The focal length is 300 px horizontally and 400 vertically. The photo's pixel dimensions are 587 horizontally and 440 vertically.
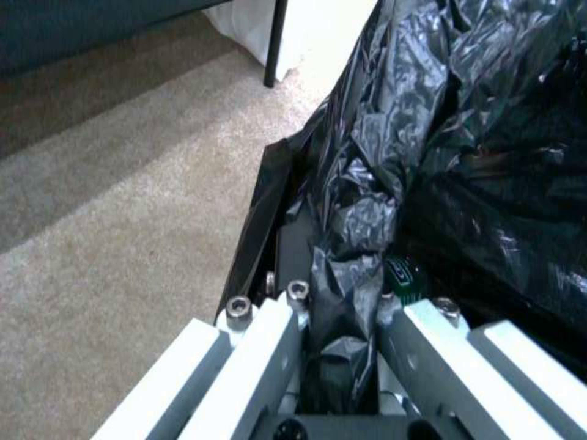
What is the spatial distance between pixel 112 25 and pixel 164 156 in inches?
7.91

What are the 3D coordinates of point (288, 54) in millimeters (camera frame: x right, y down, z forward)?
(-11, -281, 683)

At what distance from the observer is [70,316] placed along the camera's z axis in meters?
0.374

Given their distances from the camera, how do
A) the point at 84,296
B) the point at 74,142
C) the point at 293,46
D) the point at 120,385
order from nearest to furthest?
the point at 120,385, the point at 84,296, the point at 74,142, the point at 293,46

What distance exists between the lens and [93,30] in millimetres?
335

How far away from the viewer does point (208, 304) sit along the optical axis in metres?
0.428

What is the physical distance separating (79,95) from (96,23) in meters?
0.270

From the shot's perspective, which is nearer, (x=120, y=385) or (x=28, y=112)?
(x=120, y=385)

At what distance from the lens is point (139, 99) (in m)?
0.576

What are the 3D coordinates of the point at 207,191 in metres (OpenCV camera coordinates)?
(-0.148, -0.035, 0.518)

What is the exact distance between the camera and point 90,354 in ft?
1.184

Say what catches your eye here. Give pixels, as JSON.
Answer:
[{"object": "black bag", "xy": [349, 288]}, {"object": "small green-labelled bottle", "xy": [403, 278]}]

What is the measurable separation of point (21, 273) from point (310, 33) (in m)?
0.768

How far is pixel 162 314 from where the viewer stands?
40.5cm

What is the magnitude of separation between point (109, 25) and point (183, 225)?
22.2 centimetres

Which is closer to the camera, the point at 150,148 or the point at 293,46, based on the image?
the point at 150,148

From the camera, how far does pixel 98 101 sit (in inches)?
21.56

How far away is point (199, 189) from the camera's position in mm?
515
